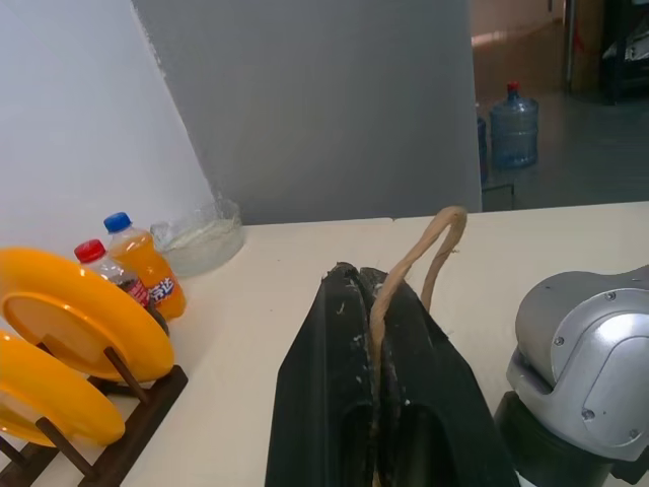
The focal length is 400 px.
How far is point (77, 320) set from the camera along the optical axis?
327mm

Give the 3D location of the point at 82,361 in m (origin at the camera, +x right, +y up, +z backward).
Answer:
(-0.229, -0.110, -0.377)

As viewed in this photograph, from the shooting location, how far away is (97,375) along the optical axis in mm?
389

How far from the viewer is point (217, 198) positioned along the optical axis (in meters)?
0.777

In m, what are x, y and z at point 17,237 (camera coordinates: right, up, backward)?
(-0.373, 0.010, -0.483)

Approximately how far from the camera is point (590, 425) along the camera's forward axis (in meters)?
0.172

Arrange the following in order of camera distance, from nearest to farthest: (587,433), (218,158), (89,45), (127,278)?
(587,433)
(127,278)
(89,45)
(218,158)

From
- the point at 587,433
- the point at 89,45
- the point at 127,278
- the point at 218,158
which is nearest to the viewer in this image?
the point at 587,433

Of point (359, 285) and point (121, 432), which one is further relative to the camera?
point (121, 432)

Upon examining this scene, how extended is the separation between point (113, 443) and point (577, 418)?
36.6 cm

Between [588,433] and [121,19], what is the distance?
2.487 feet

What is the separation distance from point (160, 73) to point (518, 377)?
722 millimetres

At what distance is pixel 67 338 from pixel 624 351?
402 millimetres

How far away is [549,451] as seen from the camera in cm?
18.6

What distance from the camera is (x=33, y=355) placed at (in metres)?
0.273

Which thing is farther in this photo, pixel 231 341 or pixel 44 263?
pixel 231 341

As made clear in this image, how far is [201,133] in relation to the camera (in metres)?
0.729

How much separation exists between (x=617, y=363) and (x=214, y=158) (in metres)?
0.700

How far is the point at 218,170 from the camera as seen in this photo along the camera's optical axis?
2.479ft

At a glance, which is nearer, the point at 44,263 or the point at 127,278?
the point at 44,263

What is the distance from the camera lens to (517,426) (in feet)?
0.655

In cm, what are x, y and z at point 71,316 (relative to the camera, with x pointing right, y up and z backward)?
(-20.7, -5.7, -32.5)
